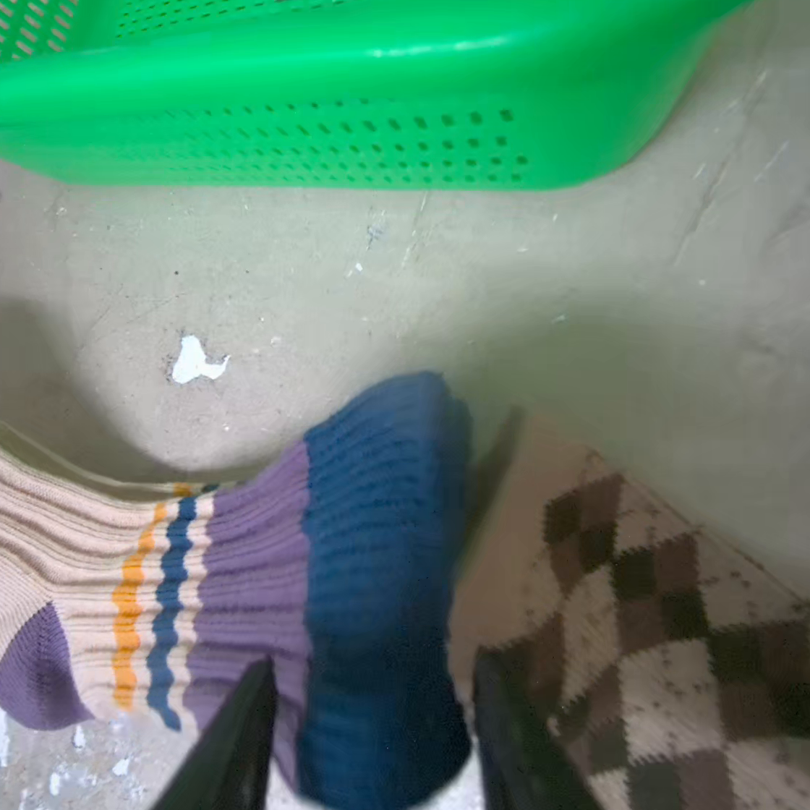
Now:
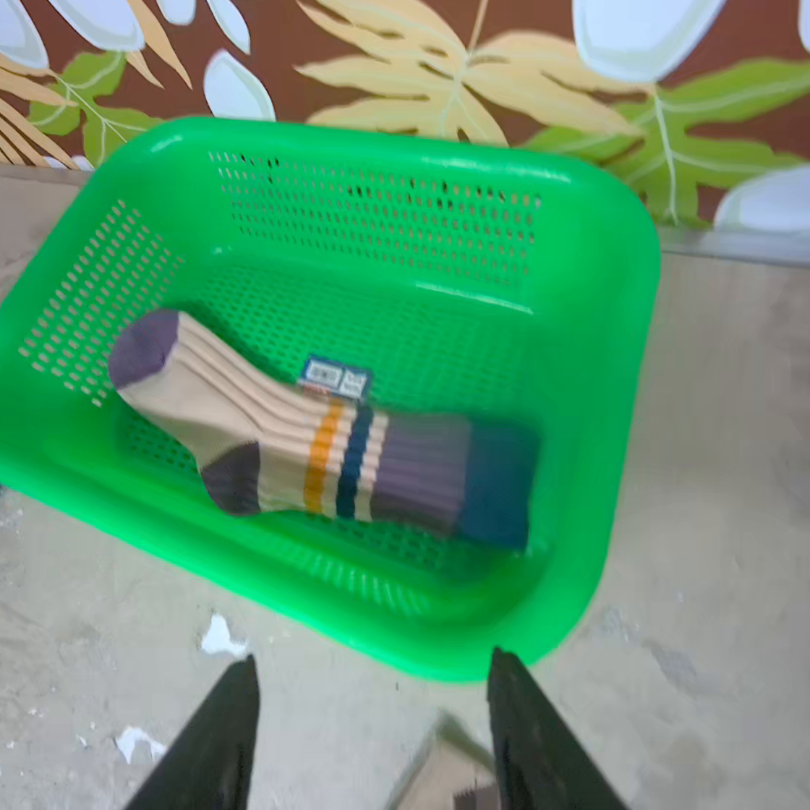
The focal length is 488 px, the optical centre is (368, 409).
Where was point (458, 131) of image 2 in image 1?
out of view
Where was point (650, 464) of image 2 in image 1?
out of view
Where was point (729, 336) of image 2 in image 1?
out of view
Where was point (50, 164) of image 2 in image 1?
out of view
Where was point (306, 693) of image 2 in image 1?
[307, 407]
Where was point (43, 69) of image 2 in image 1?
out of view
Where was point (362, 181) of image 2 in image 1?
out of view
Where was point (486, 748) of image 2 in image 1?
[598, 436]
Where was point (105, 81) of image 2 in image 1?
out of view
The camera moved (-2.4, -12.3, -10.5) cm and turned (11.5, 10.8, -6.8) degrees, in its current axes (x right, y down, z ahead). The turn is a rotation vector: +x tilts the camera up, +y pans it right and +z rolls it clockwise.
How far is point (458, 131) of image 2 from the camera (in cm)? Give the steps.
Same point in image 1: out of view, so can't triangulate
Estimated depth ≈ 37.5 cm
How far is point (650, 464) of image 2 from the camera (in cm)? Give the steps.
Same point in image 1: out of view, so can't triangulate
Estimated depth ≈ 29.9 cm
